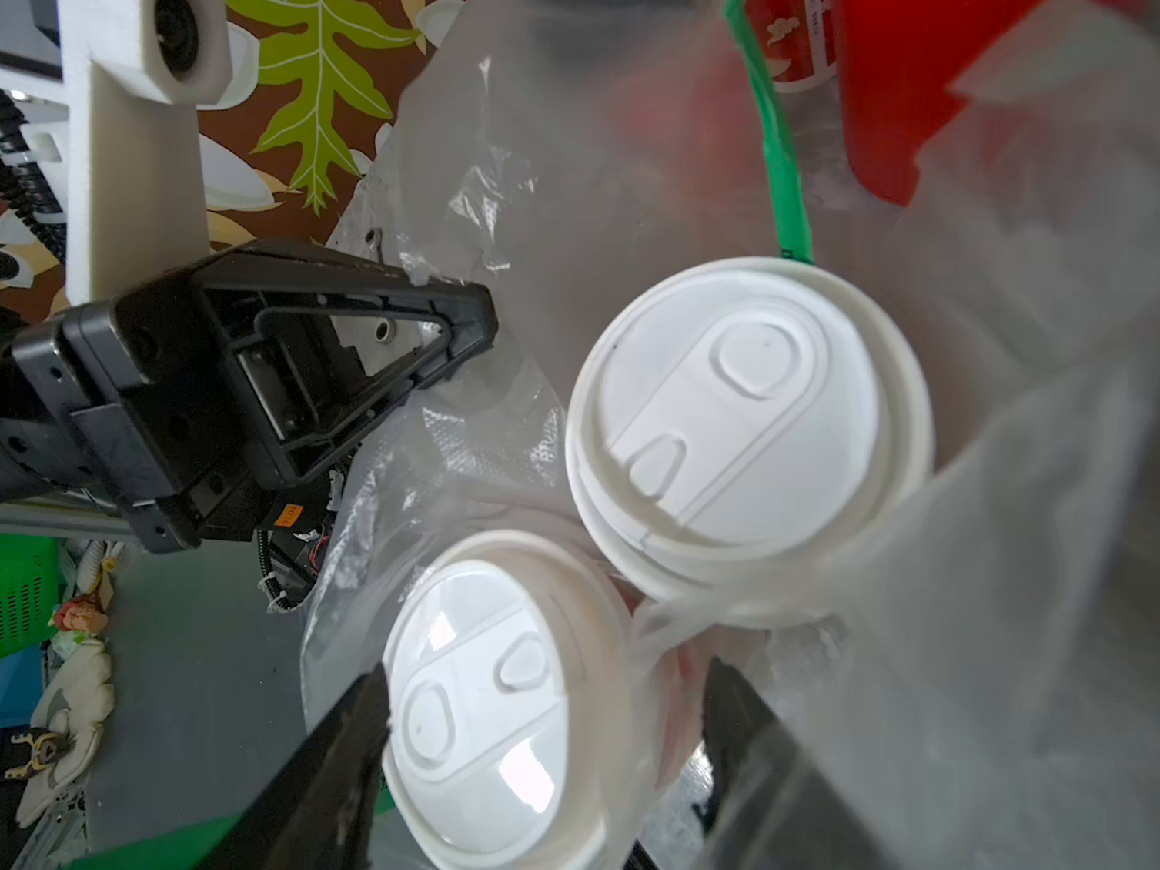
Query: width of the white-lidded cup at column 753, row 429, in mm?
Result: roughly 75 mm
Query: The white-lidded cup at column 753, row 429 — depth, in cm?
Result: roughly 11.9 cm
